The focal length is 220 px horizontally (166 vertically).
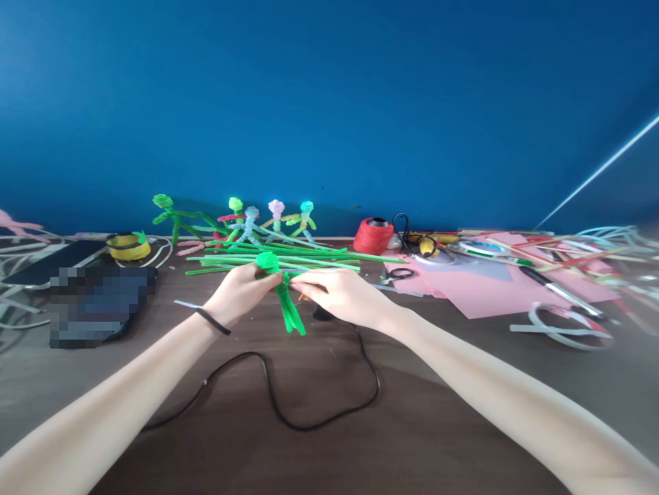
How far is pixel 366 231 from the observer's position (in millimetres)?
449

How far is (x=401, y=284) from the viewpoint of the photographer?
16.07 inches

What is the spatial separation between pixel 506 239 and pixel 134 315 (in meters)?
0.750

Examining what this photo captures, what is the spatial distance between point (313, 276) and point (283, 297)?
0.067 m

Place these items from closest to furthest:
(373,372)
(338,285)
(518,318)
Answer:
(338,285)
(373,372)
(518,318)

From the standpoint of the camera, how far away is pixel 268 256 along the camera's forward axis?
0.272 m

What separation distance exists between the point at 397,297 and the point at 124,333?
0.403m

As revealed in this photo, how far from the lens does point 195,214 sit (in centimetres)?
41.6

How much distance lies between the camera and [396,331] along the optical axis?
21.7 centimetres

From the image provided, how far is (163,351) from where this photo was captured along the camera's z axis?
166 millimetres

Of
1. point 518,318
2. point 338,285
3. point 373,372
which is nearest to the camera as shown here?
point 338,285

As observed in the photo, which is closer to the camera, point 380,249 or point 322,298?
point 322,298

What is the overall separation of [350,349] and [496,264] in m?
0.399

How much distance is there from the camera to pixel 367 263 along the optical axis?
454mm

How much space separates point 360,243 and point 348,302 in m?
0.267

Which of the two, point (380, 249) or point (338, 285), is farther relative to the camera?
point (380, 249)

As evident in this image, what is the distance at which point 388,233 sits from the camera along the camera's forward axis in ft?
1.473

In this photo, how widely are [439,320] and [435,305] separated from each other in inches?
1.27

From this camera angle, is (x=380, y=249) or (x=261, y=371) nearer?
(x=261, y=371)

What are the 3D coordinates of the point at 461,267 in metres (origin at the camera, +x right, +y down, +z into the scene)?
(0.258, 0.054, 0.474)

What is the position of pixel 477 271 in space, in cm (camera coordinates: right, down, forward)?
(28.1, 6.2, 46.6)

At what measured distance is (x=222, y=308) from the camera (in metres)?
0.202

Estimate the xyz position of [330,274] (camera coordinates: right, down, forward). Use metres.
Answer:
(0.000, 0.038, 0.232)
